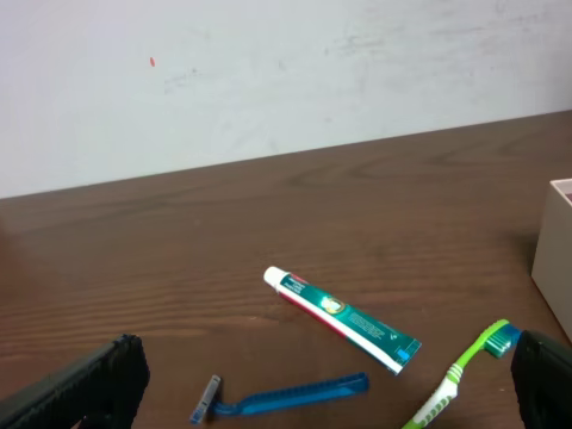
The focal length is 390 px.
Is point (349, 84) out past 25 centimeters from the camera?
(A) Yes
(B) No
(A) Yes
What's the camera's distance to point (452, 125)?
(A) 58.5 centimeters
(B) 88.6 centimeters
(A) 58.5 centimeters
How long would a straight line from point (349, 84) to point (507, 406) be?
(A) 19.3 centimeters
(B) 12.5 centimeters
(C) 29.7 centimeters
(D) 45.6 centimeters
(D) 45.6 centimeters
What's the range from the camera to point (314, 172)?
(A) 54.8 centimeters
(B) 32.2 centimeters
(A) 54.8 centimeters
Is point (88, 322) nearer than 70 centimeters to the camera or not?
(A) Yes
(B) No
(A) Yes
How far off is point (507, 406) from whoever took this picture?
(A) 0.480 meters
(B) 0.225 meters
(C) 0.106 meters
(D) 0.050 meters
(B) 0.225 meters
